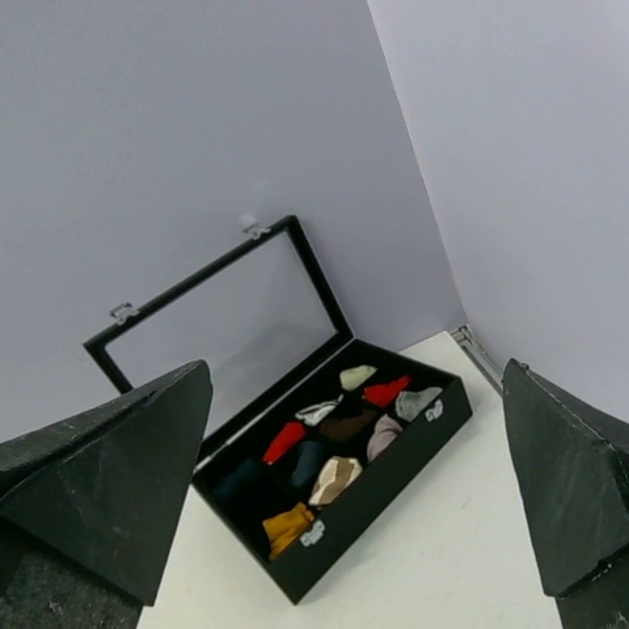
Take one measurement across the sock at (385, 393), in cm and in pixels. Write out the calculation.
True size ~ 6.2 cm
Endpoints: (367, 400), (404, 388)
Apparent size = sqrt((404 - 367)**2 + (400 - 388)**2) = 39 px
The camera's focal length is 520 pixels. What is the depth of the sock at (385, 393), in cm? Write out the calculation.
Depth = focal length * true size / apparent size = 520 * 6.2 / 39 = 82.7 cm
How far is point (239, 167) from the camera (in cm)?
76.1
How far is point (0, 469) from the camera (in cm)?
7.2
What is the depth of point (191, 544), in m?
0.738
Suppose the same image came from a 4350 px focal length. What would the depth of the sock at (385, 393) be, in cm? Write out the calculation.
Depth = focal length * true size / apparent size = 4350 * 6.2 / 39 = 691.5 cm
